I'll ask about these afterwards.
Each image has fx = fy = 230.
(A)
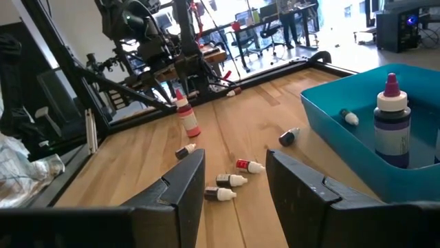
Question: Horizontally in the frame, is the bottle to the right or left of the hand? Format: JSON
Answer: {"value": "right"}

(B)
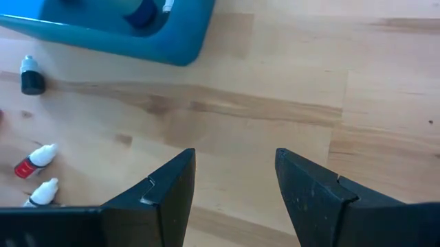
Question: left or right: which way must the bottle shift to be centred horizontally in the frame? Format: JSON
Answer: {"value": "right"}

